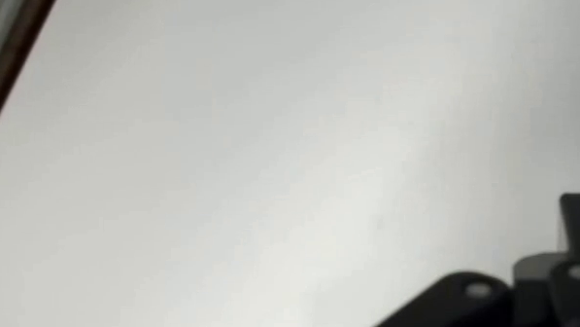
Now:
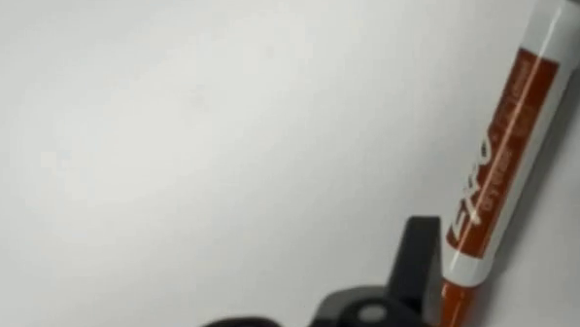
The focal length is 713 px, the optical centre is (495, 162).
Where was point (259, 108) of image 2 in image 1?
[394, 280]
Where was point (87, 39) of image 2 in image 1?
[208, 273]
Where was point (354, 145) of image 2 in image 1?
hidden
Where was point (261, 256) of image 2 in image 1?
out of view
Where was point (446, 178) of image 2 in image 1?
out of view
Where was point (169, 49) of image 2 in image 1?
[289, 253]
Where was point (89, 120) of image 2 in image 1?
out of view
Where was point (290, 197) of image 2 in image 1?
out of view
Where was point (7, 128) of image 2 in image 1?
out of view
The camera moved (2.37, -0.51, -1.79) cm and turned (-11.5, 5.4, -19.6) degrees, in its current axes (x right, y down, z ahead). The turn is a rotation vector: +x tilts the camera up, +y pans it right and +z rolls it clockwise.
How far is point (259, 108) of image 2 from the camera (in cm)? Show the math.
Match in image 1: (394, 280)
Lens distortion: small
With the camera's turn undone = (394, 280) rotated by (11.5, -5.4, 19.6) degrees = (316, 87)
Parallax in x = 316 − 259 = 57 px
Pixels from centre = 316 − 495 = -179 px
Depth = (focal length × move right − pixels from centre × move ahead) ÷ parallax = (713 × 2.37 − (-179) × (-1.79)) ÷ 57 = (1689.81 − 320.41) ÷ 57 = 1369.4 ÷ 57 = 24.0 cm
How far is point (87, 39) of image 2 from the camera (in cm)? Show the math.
Match in image 1: (208, 273)
Lens distortion: small
With the camera's turn undone = (208, 273) rotated by (11.5, -5.4, 19.6) degrees = (130, 14)
Parallax in x = 130 − 87 = 43 px
Pixels from centre = 130 − 495 = -365 px
Depth = (focal length × move right − pixels from centre × move ahead) ÷ parallax = (713 × 2.37 − (-365) × (-1.79)) ÷ 43 = (1689.81 − 653.35) ÷ 43 = 1036.46 ÷ 43 = 24.1 cm
